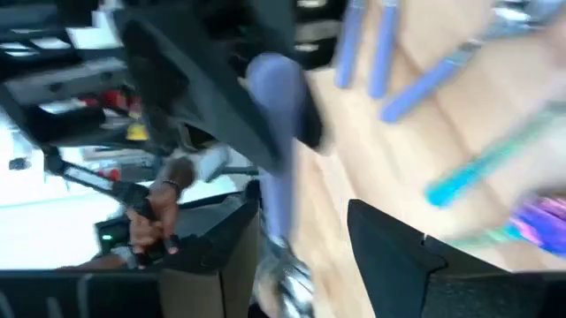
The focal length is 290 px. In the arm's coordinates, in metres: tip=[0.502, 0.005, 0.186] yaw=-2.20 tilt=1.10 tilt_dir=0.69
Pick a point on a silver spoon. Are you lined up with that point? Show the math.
Silver spoon: at (522, 16)
Where the gripper would land if lowered vertically: (531, 171)
Offset right in the picture ≈ -0.007 m
Offset up in the picture ≈ 0.098 m
Picture right, in the arm's axes = (cos(yaw), sin(yaw)) = (cos(-2.20), sin(-2.20)) = (-0.589, -0.808)
Picture up, in the arm's axes = (-sin(yaw), cos(yaw)) = (0.808, -0.589)
Move = offset right × picture right + offset up × picture up = -0.007 × (-0.589, -0.808) + 0.098 × (0.808, -0.589) = (0.083, -0.052) m
Goal = tip + move = (0.502, 0.005) + (0.083, -0.052) = (0.585, -0.047) m
Distance to move = √(0.083² + (-0.052)²) = 0.098 m
Lined up (within 0.02 m)? 0.098 ≥ 0.02, so no
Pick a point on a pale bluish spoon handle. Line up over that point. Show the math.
Pale bluish spoon handle: at (405, 102)
Where the gripper would land if lowered vertically: (531, 171)
Offset right in the picture ≈ -0.094 m
Offset up in the picture ≈ 0.051 m
Picture right, in the arm's axes = (cos(yaw), sin(yaw)) = (cos(-2.20), sin(-2.20)) = (-0.589, -0.808)
Picture up, in the arm's axes = (-sin(yaw), cos(yaw)) = (0.808, -0.589)
Move = offset right × picture right + offset up × picture up = -0.094 × (-0.589, -0.808) + 0.051 × (0.808, -0.589) = (0.097, 0.046) m
Goal = tip + move = (0.502, 0.005) + (0.097, 0.046) = (0.599, 0.051) m
Distance to move = √(0.097² + 0.046²) = 0.107 m
Already lined up (within 0.02 m)? 0.107 ≥ 0.02, so no
